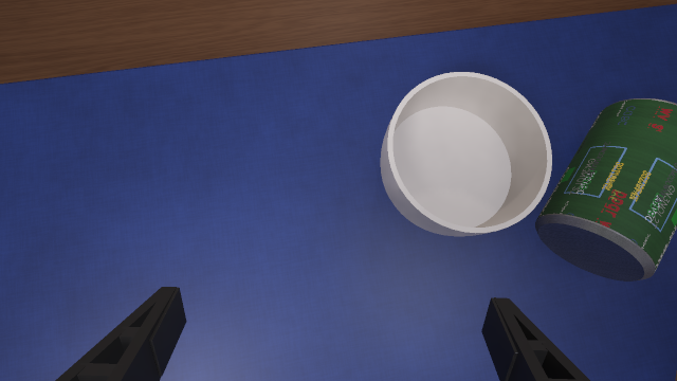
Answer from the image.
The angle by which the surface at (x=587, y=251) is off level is 90 degrees.
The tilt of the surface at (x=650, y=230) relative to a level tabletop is 10 degrees.
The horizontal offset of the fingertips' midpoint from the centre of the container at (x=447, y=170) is 13.9cm.
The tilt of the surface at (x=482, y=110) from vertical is 8 degrees.
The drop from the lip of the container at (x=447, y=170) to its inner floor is 4.4cm.
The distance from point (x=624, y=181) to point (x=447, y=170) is 11.3cm.
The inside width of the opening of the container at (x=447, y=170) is 10.7cm.
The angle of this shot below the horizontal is 77 degrees.
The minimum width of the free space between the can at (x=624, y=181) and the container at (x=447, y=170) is 1.1cm.
